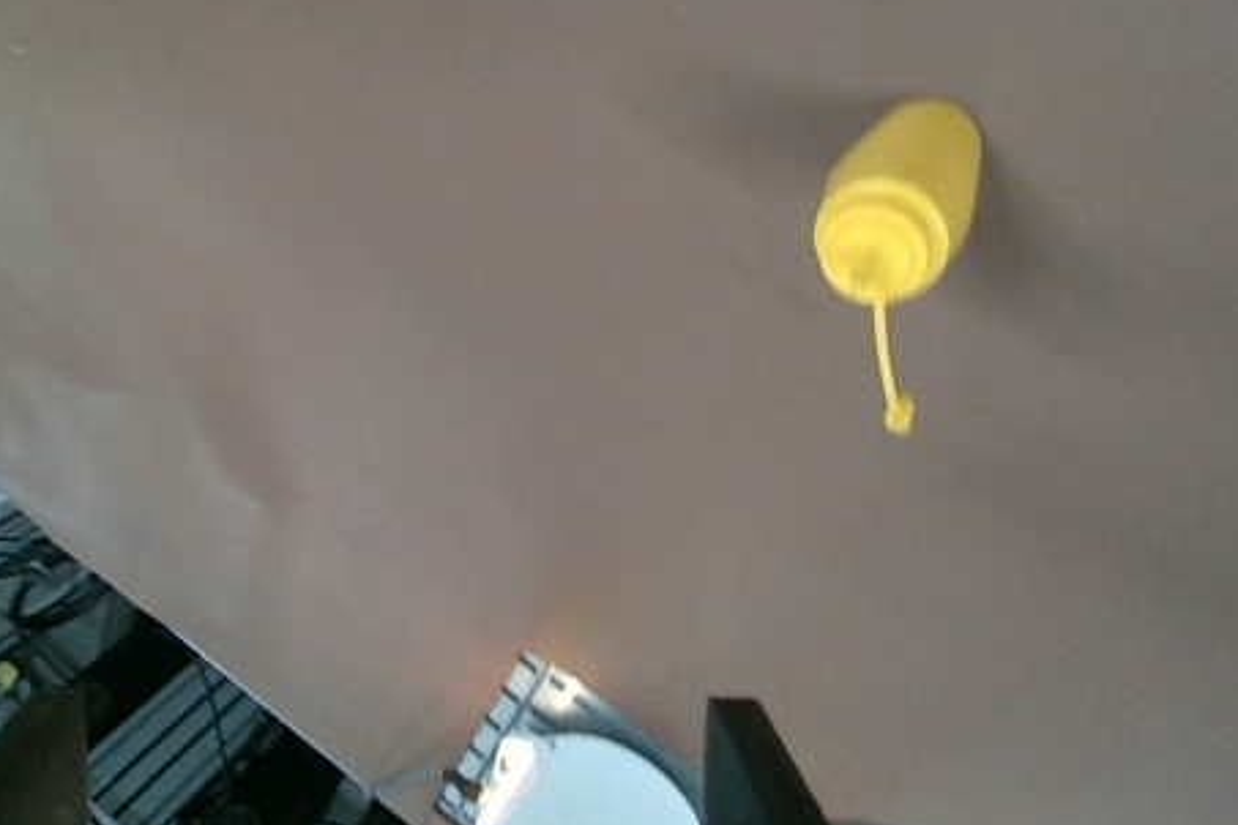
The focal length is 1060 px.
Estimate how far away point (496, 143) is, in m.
0.62
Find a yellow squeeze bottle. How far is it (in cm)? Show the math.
Location: (900, 195)
Opposite edges: (814, 235), (940, 272)
Apparent size = √((940 - 814)² + (272 - 235)²) = 131 px
True size ≈ 4.6 cm
Depth = focal length × true size / apparent size = 1060 × 4.6 / 131 = 37.2 cm
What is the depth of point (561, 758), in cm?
75.1
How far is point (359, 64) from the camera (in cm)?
64.7
